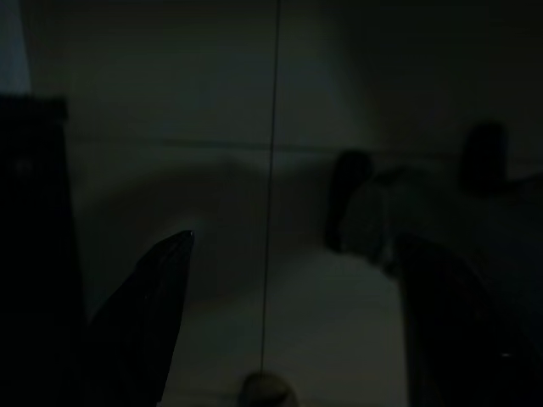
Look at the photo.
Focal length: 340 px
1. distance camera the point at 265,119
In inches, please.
23.3 in
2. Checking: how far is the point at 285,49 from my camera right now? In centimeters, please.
56.3 cm
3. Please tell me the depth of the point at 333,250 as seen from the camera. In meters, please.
0.644 m
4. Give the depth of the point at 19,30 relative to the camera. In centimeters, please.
55.2 cm
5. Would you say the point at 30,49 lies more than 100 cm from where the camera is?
No
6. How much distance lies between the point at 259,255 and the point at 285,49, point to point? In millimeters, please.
374 mm
